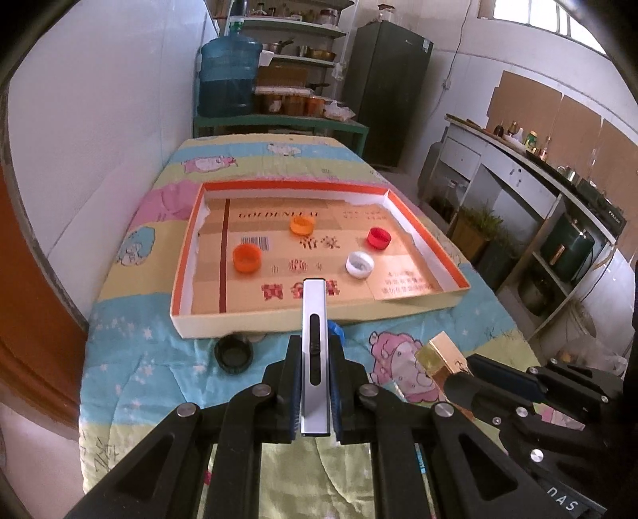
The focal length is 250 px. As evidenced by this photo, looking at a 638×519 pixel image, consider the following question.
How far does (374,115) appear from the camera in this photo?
175.3cm

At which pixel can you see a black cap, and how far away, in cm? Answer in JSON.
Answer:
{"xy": [233, 353], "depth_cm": 17.4}

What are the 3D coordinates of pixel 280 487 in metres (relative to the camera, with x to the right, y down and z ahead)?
(-0.023, 0.137, 0.116)

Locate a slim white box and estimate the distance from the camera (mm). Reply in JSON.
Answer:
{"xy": [314, 339], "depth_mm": 111}

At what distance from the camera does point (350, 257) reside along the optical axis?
26.9 cm

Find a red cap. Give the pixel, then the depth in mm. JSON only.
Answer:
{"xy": [379, 238], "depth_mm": 314}

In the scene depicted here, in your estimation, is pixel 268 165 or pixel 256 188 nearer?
pixel 256 188

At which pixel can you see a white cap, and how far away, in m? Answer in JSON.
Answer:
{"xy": [360, 264], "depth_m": 0.275}

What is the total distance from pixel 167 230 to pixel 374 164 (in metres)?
2.267

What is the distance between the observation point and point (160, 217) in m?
0.288

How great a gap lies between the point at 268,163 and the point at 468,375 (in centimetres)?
50.4

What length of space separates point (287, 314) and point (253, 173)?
0.338 meters

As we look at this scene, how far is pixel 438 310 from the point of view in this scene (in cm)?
25.2

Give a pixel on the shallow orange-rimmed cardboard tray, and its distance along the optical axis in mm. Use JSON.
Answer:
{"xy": [279, 317], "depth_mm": 184}

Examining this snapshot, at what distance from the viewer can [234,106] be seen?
32.13 inches

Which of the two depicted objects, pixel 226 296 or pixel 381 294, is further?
pixel 381 294

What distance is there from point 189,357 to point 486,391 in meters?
0.202

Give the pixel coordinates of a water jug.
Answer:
(227,76)

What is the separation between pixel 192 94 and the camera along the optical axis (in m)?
0.678

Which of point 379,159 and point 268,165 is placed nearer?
point 268,165

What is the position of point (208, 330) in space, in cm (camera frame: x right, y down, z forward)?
(-8.4, 4.0, 17.6)

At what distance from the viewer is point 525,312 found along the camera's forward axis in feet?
2.991

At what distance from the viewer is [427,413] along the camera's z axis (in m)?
0.069
